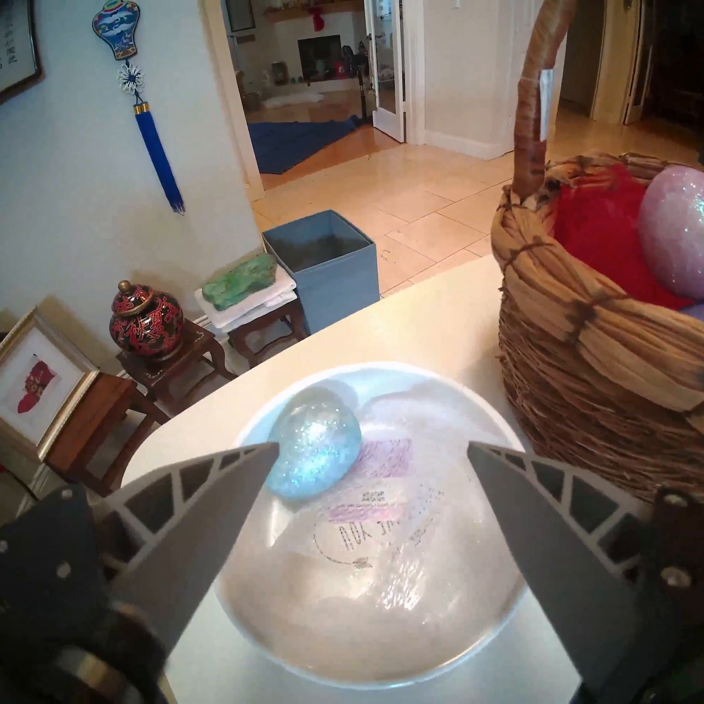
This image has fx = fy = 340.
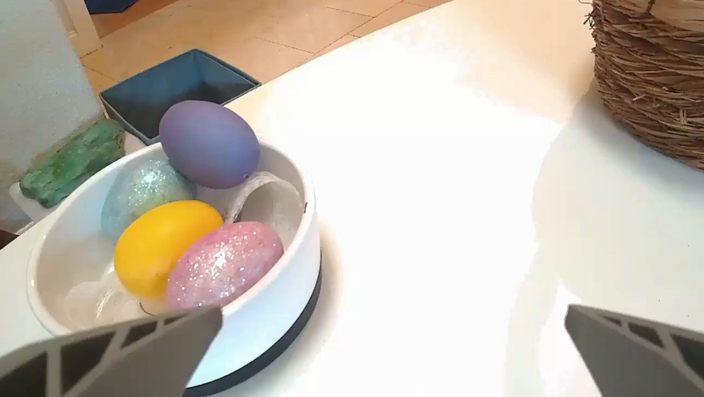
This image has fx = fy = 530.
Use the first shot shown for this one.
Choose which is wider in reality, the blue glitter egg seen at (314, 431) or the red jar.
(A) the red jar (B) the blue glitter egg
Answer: A
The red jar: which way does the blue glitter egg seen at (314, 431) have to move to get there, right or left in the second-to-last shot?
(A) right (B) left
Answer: B
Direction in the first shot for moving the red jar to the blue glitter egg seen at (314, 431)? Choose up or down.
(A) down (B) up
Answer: A
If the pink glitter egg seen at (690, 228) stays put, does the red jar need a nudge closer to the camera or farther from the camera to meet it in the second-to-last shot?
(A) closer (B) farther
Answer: A
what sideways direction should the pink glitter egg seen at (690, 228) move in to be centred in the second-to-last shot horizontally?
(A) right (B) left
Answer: B
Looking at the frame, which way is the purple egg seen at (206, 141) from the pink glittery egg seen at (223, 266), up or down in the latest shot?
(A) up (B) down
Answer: A
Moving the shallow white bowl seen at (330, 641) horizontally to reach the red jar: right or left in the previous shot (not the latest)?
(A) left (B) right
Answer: A
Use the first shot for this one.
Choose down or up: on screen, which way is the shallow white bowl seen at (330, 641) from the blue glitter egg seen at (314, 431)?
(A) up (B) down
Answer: B
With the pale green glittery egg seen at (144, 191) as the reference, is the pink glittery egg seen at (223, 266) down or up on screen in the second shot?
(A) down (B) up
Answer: A
